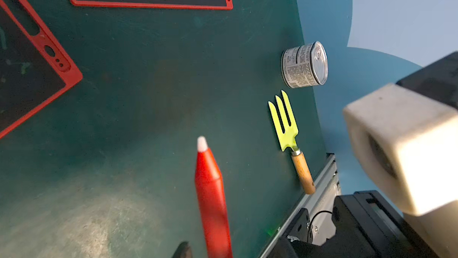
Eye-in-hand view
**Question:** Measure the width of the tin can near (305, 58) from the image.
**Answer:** about 88 mm

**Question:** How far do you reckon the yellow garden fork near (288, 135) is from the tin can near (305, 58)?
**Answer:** about 132 mm

